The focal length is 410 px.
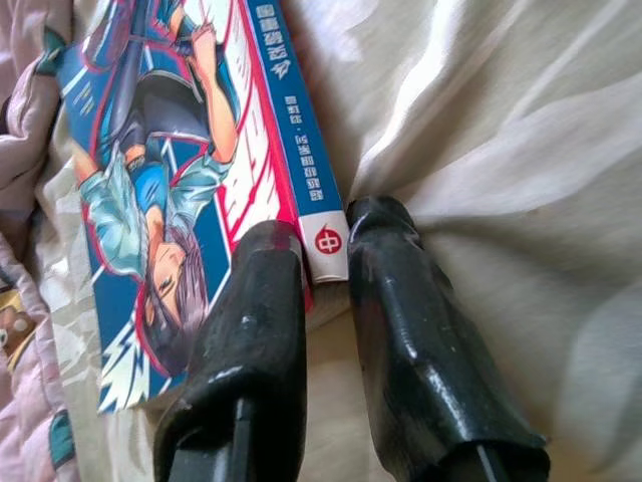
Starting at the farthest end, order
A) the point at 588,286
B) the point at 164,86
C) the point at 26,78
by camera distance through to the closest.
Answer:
the point at 26,78 → the point at 164,86 → the point at 588,286

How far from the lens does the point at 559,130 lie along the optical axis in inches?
2.75

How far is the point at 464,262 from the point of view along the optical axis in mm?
82

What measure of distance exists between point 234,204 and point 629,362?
0.104 meters

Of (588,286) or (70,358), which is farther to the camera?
(70,358)

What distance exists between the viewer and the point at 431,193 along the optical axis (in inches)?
3.40

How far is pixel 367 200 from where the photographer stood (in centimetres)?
9.2

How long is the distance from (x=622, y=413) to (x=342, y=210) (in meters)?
0.067

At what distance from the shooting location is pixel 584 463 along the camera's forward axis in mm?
71

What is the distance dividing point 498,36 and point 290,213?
5.9 cm

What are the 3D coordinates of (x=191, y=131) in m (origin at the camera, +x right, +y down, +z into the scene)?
(-0.049, -0.040, 0.151)

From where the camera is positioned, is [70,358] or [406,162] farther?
[70,358]

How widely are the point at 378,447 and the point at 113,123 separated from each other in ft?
0.625

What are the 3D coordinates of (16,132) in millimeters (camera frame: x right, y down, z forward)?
(-220, -76, 287)

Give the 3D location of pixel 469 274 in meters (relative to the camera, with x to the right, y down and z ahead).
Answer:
(0.031, 0.008, 0.081)

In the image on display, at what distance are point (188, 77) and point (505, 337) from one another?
140mm

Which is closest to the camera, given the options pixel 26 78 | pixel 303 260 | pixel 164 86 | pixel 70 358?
pixel 303 260

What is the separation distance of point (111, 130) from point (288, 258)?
16.3 cm

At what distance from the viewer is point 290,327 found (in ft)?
0.199

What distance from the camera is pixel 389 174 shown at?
0.295ft

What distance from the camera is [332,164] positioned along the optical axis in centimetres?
10.6

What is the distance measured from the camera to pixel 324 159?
0.341 ft

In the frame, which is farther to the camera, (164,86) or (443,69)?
(164,86)
